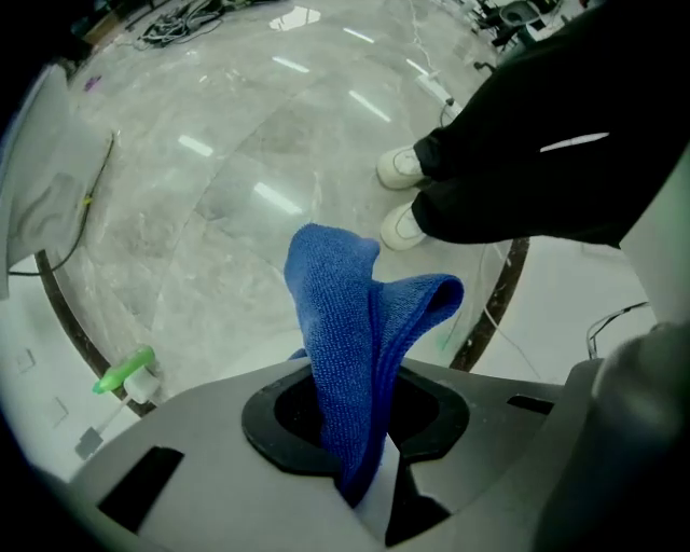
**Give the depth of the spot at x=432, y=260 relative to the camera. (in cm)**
49.6 cm

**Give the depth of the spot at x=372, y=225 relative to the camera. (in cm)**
41.6 cm

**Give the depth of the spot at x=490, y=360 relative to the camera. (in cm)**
46.8 cm

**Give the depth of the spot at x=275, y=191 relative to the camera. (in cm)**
34.8 cm

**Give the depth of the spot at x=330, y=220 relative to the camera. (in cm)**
38.8 cm

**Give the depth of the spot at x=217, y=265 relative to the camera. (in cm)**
33.6 cm

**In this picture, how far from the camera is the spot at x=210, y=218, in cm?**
31.7 cm

